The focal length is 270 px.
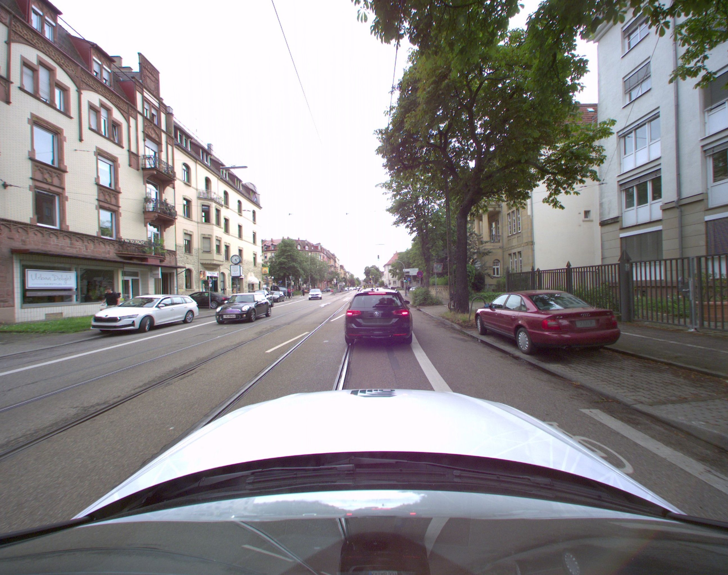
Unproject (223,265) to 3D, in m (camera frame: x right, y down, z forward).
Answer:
(-17.98, -2.50, 33.79)

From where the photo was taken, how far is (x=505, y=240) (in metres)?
28.0

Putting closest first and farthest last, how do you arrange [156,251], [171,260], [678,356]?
[678,356] < [156,251] < [171,260]

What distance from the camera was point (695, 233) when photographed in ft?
38.8

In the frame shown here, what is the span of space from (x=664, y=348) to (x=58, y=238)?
85.6 ft

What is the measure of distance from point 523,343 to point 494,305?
6.53 feet

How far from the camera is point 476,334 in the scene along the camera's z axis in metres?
8.93

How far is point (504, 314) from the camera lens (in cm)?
716

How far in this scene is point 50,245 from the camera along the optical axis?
598 inches

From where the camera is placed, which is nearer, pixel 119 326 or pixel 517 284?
pixel 119 326

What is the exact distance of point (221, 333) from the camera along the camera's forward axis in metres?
9.97

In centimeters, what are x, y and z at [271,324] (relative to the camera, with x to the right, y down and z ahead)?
(-428, 168, 1196)

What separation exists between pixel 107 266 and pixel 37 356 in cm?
1483

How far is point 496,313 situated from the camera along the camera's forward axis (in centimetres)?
767

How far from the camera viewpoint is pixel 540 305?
6.50 meters

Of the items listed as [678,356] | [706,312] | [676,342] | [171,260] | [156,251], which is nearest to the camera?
[678,356]

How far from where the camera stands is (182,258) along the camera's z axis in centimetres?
2610

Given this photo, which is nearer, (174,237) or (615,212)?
(615,212)

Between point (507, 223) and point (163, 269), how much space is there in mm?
32398

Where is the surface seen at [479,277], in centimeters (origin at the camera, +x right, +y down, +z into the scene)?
(1159, -85, 2871)

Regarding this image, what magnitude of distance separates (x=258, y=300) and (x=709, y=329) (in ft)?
53.6

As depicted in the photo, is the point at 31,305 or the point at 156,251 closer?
the point at 31,305

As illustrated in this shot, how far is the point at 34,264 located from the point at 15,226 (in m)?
2.37
